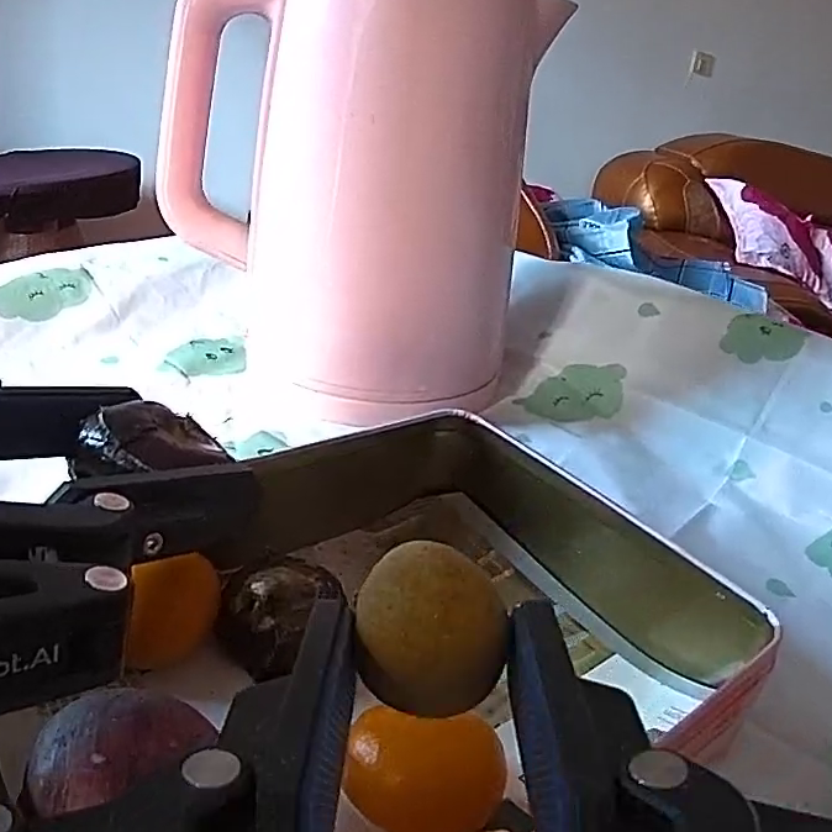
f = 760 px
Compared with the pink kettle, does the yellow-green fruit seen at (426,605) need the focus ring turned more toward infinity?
no
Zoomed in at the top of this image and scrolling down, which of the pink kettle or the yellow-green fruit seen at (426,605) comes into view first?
the pink kettle
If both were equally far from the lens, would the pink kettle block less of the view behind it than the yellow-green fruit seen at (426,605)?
no
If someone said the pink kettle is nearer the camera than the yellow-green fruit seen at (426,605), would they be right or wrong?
wrong
